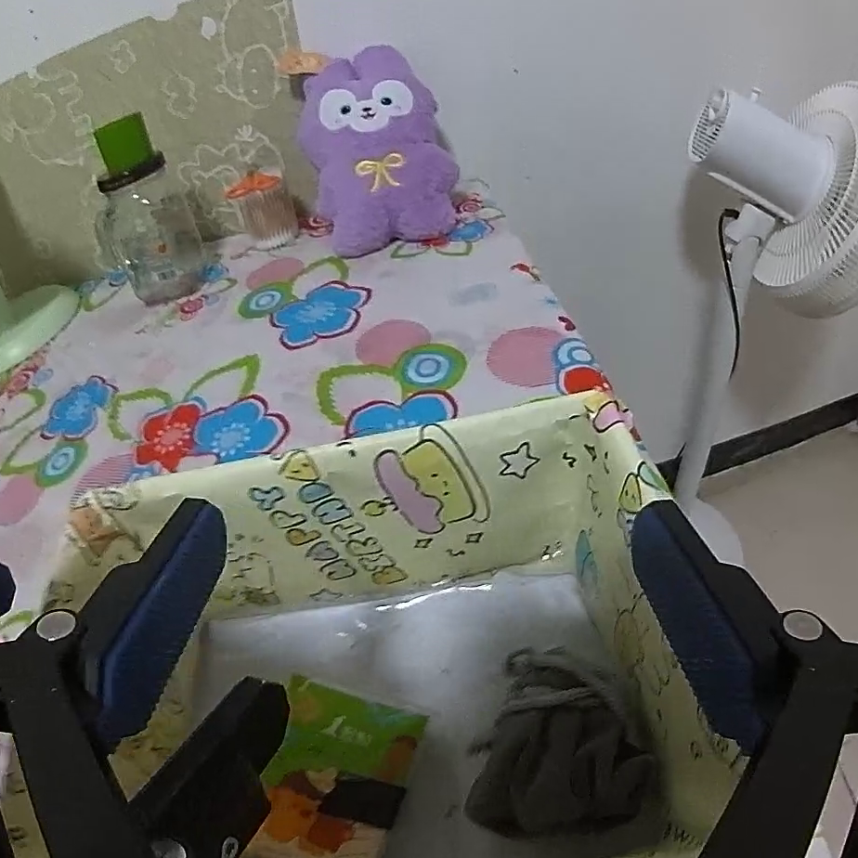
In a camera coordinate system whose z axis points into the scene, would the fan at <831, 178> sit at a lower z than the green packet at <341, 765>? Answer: no
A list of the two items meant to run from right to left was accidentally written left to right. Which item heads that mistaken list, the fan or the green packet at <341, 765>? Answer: the green packet
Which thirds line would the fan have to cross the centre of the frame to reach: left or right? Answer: left
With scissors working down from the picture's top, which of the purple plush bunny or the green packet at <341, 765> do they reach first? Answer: the purple plush bunny
